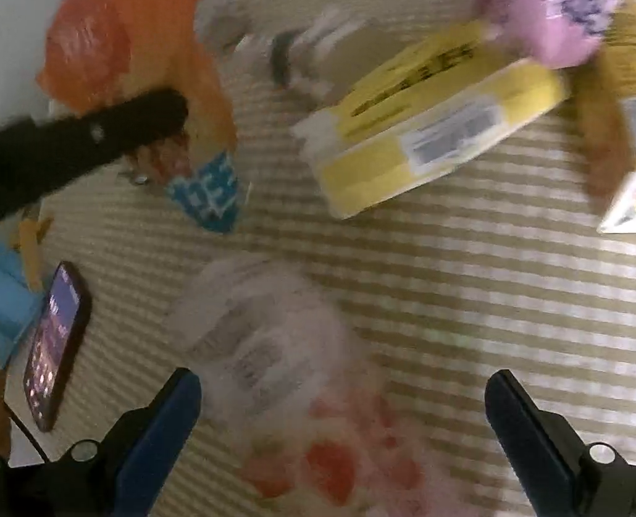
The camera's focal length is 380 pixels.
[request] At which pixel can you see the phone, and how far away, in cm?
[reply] column 54, row 343, 28 cm
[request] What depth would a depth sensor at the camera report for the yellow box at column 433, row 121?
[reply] It's 14 cm away.
